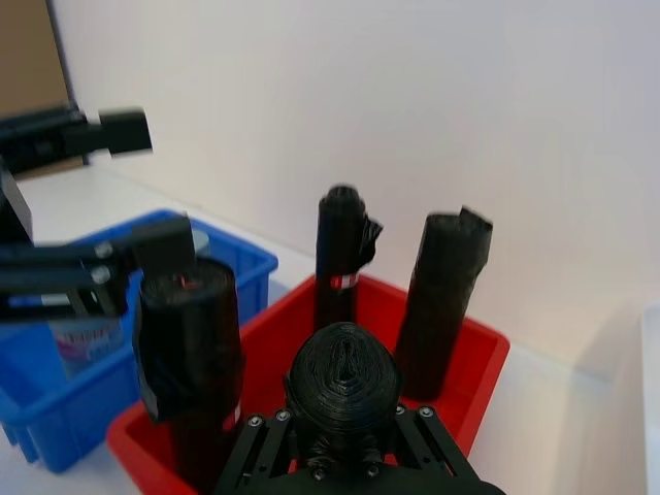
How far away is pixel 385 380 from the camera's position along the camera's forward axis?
0.134 m

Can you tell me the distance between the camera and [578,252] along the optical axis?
35.2 centimetres

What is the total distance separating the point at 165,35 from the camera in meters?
0.517

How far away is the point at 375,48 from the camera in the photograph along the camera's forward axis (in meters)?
0.379

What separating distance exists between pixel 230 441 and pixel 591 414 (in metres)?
0.306

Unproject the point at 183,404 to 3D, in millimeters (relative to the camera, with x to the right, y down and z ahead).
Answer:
(-73, 80, 205)

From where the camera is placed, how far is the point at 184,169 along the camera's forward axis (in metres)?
0.608

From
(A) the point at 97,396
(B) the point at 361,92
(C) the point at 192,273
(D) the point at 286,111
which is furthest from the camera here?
(D) the point at 286,111

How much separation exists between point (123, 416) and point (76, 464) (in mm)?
84

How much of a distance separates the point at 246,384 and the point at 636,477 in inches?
9.74

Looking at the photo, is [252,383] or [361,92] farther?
[361,92]

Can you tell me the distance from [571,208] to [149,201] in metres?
0.565

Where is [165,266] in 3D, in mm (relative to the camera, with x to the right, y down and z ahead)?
(-53, 6, 133)

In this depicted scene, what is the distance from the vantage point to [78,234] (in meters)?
0.537

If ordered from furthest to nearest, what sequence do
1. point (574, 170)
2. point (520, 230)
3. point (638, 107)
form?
point (520, 230) → point (574, 170) → point (638, 107)

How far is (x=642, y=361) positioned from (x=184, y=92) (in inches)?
21.98

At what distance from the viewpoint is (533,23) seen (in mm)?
305

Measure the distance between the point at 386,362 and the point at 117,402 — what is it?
0.773 feet

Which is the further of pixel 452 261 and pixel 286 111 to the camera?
pixel 286 111

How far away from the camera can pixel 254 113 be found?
491 mm

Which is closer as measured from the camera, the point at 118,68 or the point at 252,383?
the point at 252,383

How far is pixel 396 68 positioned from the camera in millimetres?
376

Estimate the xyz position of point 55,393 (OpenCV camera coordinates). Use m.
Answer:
(-0.165, 0.088, 0.243)
